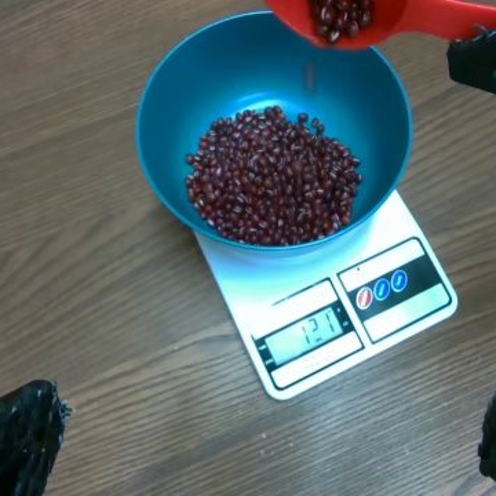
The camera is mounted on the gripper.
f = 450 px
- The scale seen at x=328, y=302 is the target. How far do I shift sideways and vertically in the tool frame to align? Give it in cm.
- right 3.4 centimetres; down 10.3 centimetres
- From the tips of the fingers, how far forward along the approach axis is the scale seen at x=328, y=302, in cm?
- 20.0 centimetres
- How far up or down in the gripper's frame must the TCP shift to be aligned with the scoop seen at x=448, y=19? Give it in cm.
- up 7.6 centimetres
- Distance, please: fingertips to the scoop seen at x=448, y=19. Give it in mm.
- 146 millimetres
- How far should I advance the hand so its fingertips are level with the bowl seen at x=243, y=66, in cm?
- 28.2 centimetres
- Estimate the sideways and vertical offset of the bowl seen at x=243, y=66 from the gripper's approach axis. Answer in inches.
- left 1.1 inches; up 1.9 inches
